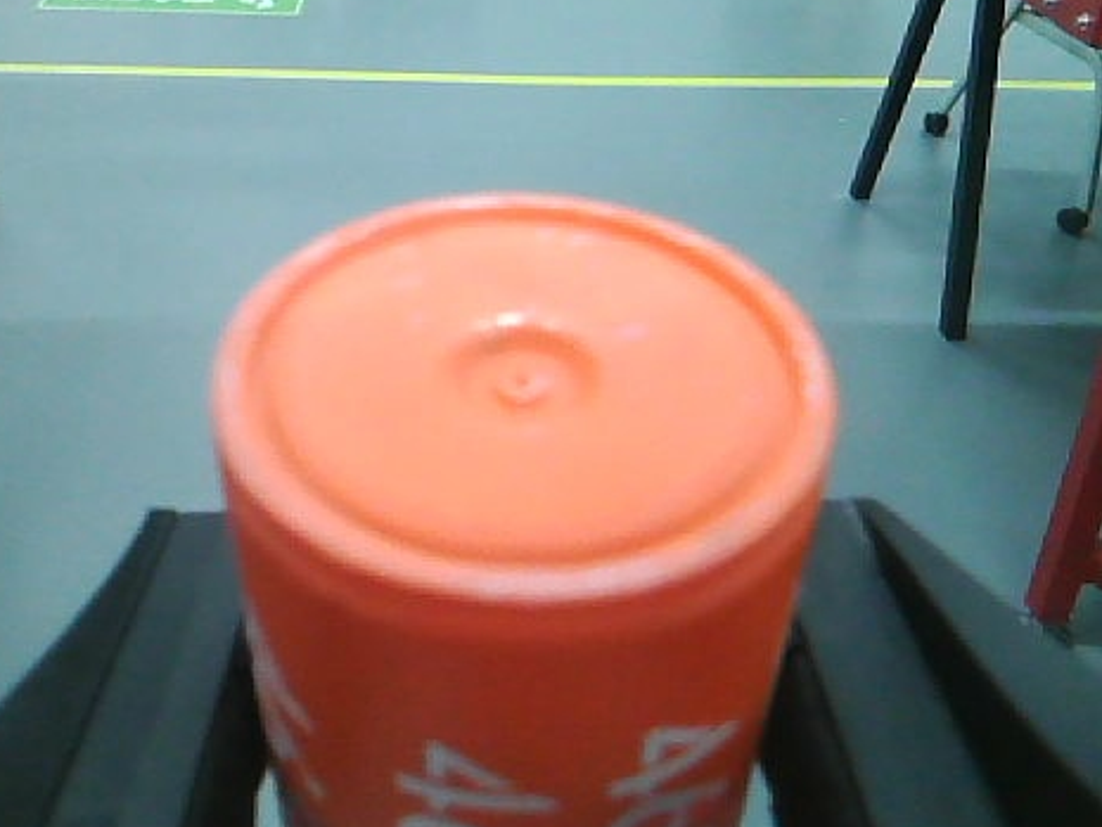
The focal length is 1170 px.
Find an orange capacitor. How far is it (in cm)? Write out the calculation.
Pixel: (527, 427)
Edges: (235, 533), (811, 533)
Apparent size = 811 − 235 = 576 px
Real size ≈ 3.8 cm
Distance = focal length × real size / apparent size = 1170 × 3.8 / 576 = 7.7 cm
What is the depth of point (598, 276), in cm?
9.0
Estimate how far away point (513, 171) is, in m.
2.624
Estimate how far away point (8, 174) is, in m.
2.523
